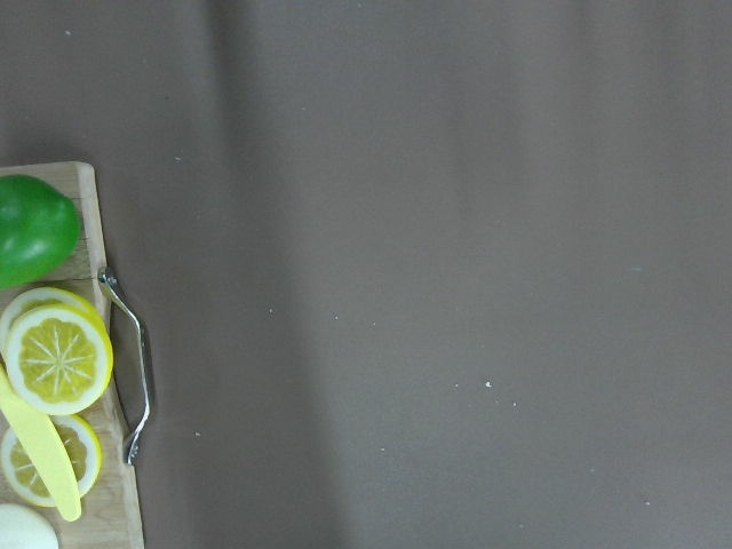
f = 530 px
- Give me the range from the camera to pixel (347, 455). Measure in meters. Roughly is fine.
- 0.32 m
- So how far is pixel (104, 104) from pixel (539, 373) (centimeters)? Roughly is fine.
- 30 cm
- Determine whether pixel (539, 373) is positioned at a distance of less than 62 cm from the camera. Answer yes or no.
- Yes
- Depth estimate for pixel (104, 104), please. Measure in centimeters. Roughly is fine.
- 30 cm
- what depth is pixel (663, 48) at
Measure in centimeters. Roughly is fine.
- 29 cm
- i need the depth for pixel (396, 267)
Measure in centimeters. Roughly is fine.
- 31 cm
